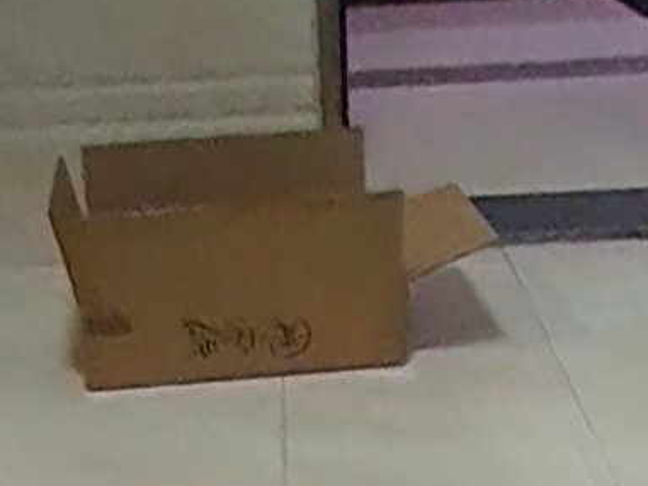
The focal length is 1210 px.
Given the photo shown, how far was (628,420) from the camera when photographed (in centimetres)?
111.8

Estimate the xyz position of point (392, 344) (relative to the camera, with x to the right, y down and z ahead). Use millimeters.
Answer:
(68, 101, 1217)

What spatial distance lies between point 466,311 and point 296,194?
8.55 inches

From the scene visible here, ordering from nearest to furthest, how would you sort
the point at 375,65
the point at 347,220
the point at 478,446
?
the point at 478,446
the point at 347,220
the point at 375,65

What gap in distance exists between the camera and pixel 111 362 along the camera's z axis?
1199mm

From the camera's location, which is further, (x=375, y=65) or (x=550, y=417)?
(x=375, y=65)

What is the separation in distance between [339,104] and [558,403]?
63.0cm

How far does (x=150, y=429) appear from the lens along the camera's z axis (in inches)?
43.83

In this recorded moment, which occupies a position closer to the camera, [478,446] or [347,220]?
[478,446]

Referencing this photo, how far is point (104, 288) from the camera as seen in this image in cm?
115.4

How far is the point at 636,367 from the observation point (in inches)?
47.14

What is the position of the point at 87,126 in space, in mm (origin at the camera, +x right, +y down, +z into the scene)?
(-253, -125, 1290)

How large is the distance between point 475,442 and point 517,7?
999 mm

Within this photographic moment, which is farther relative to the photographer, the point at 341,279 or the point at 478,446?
the point at 341,279

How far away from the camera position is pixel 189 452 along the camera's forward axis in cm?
106.9

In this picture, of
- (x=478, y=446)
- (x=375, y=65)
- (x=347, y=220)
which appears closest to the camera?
(x=478, y=446)

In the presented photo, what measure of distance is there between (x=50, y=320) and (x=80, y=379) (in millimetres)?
262

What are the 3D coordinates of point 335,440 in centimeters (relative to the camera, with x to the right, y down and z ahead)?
(1.1, 17.8, 109.0)

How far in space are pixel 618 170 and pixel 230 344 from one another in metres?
0.913

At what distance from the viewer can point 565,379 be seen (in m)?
1.177

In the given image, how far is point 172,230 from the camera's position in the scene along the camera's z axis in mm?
1115

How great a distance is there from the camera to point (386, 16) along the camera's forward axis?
1644mm

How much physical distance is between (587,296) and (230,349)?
40.2cm
